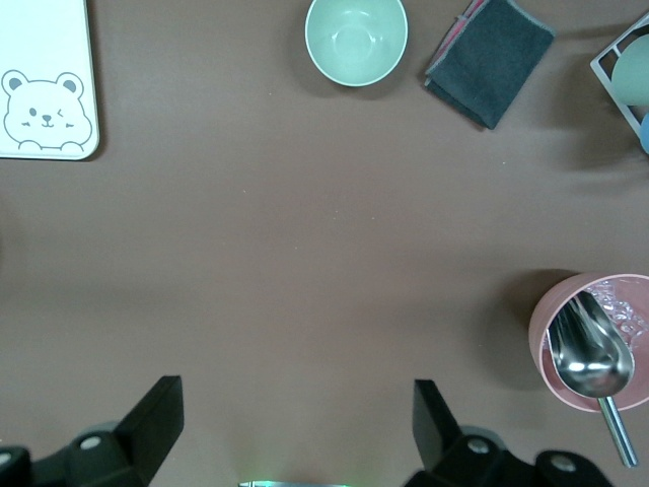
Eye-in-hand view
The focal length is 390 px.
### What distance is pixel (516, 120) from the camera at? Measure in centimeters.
52.8 cm

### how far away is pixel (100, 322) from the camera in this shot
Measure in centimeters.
58.9 cm

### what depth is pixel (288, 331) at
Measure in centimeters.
59.5 cm

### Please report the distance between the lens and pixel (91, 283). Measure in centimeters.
57.5 cm

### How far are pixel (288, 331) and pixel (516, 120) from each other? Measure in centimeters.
44.0 cm

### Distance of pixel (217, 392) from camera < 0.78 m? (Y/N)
Y

